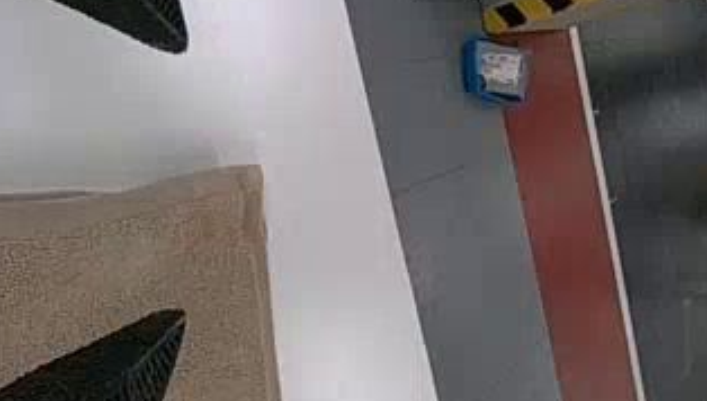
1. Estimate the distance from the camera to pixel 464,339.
approximately 1.72m
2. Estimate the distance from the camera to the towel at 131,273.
approximately 0.26m
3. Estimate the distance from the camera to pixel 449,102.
approximately 1.76m
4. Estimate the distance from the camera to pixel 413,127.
approximately 1.62m
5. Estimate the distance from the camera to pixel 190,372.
approximately 0.28m
